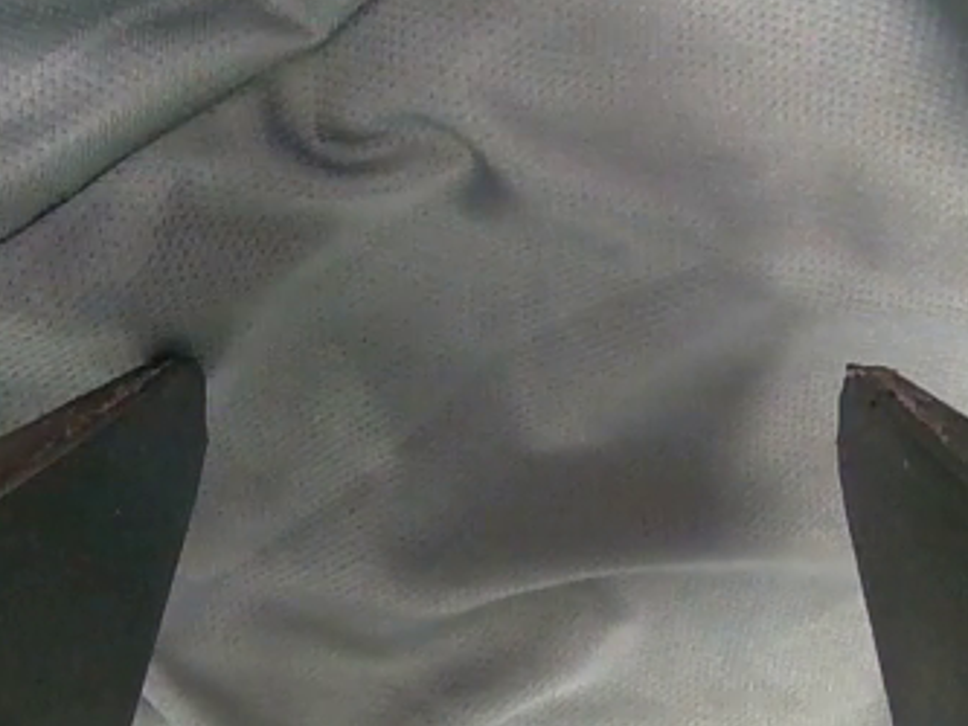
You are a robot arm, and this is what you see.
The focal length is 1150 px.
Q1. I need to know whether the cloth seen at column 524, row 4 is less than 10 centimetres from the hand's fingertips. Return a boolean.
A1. True

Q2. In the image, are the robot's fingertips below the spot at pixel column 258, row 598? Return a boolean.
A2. False

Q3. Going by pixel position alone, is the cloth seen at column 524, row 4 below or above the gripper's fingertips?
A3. Above

